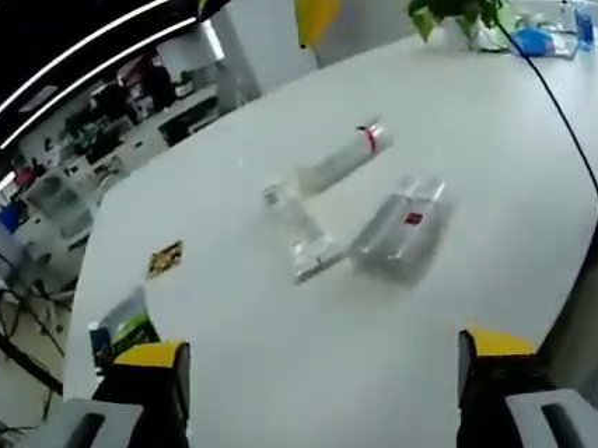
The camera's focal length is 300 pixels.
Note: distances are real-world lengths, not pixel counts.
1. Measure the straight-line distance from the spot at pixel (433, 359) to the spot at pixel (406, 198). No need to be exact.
159 millimetres
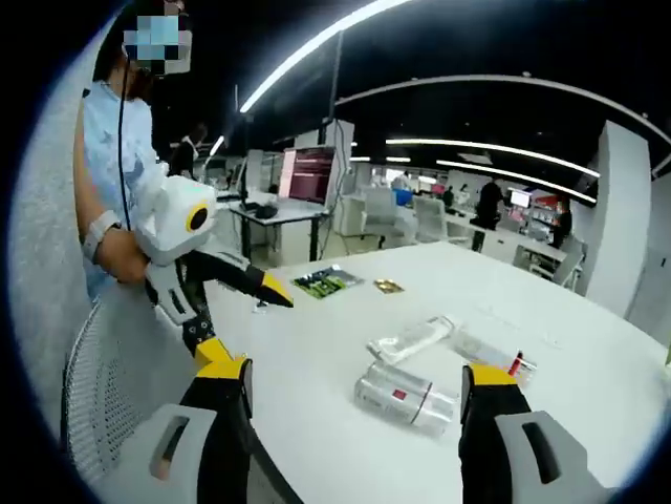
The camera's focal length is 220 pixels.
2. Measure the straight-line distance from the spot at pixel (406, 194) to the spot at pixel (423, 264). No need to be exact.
2446 millimetres
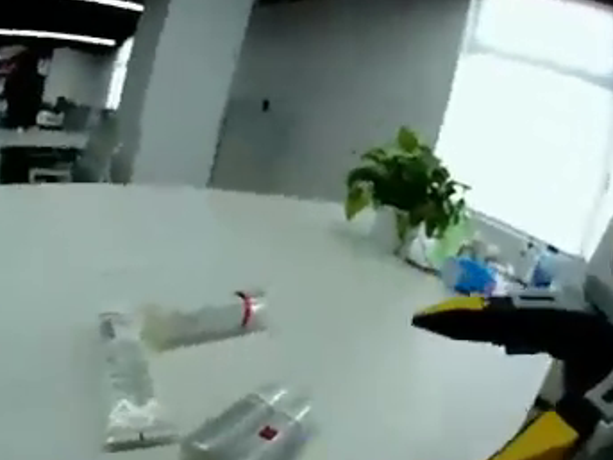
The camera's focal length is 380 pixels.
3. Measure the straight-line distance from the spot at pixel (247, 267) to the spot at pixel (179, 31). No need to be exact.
2609 millimetres
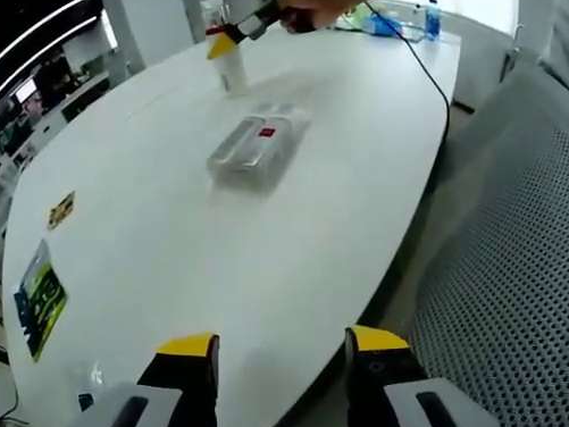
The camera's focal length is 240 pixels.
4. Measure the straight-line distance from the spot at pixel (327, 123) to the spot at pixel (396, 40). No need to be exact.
693 millimetres
